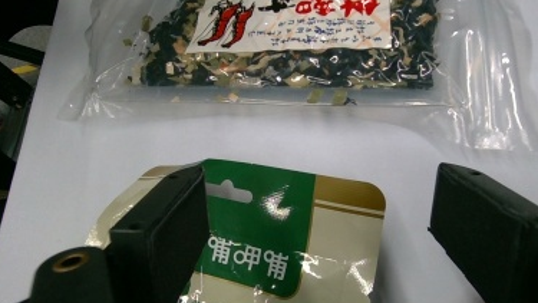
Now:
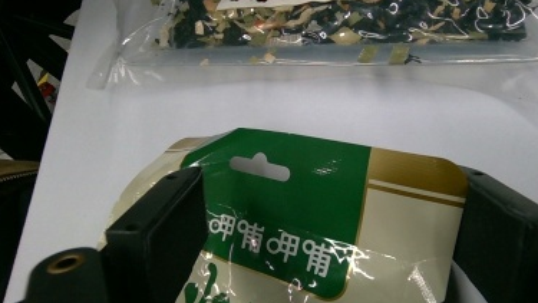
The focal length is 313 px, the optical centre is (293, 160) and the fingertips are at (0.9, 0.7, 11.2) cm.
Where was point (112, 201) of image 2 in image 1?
[88, 227]
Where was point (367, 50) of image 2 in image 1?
[315, 93]
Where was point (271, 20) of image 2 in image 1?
[234, 64]
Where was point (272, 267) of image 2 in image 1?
[238, 275]
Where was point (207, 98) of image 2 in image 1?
[176, 130]
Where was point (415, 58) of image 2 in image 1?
[352, 100]
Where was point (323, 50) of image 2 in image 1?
[279, 92]
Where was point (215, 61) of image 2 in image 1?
[185, 98]
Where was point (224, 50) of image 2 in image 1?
[193, 89]
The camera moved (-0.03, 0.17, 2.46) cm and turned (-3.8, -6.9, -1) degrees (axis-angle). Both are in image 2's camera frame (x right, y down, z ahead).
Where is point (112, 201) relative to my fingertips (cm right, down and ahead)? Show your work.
Match in image 1: (88, 227)
Lens distortion: small
Without the rotation = (88, 227) rotated by (3.8, 6.9, 1) degrees = (139, 199)
Disparity in x = 139 − 112 = 27 px
Pixels from centre = 139 − 293 = -154 px
Depth = (focal length × move right − pixels from centre × move ahead) / disparity = (313 × (-0.03) − (-154) × 2.46) / 27 = (-9.39 − (-378.84)) / 27 = 369.45 / 27 = 13.7 cm
Right of the camera = (x − centre x) × depth / focal length = (112 − 293) × 13.7 / 313 = -7.9 cm
Down from the camera = (y − centre y) × depth / focal length = (201 − 160) × 13.7 / 313 = 1.8 cm
From the fingertips = (right, down, depth) − fingertips = (-7.9, 1.8, 13.7) − (0.9, 0.7, 11.2) = (-8.8, 1.1, 2.5) cm
Between the fingers? no
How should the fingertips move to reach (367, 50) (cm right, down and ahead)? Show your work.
Match in image 1: (315, 93)
Lens distortion: small
Without the rotation = (315, 93) rotated by (3.8, 6.9, 1) degrees = (356, 70)
Disparity in y = 70 − 50 = 20 px
Pixels from centre = 70 − 160 = -90 px
Depth = (focal length × move down − pixels from centre × move ahead) / disparity = (313 × 0.17 − (-90) × 2.46) / 20 = (53.21 − (-221.4)) / 20 = 274.61 / 20 = 13.7 cm
Right of the camera = (x − centre x) × depth / focal length = (367 − 293) × 13.7 / 313 = 3.2 cm
Down from the camera = (y − centre y) × depth / focal length = (50 − 160) × 13.7 / 313 = -4.8 cm
From the fingertips = (right, down, depth) − fingertips = (3.2, -4.8, 13.7) − (0.9, 0.7, 11.2) = (2.3, -5.5, 2.5) cm
Between the fingers? no
